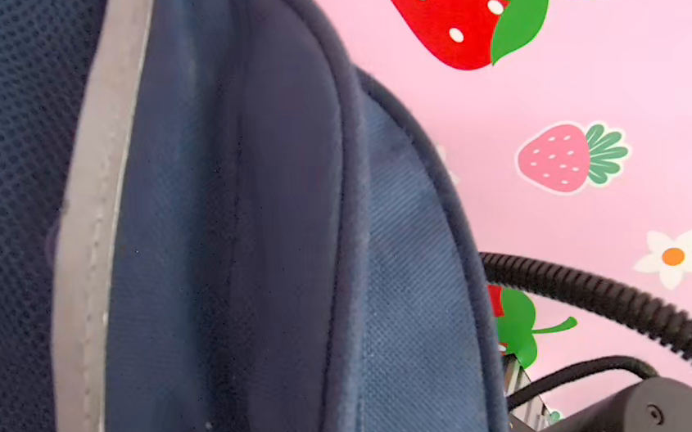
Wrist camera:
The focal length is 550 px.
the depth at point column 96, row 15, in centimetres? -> ~10.0 centimetres
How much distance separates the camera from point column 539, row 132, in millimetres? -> ~585 millimetres
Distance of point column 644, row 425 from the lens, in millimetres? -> ~161 millimetres
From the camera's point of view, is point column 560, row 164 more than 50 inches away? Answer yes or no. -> No
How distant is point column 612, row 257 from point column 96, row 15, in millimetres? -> ~602 millimetres
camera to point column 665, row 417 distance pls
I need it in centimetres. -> ~16.5 centimetres
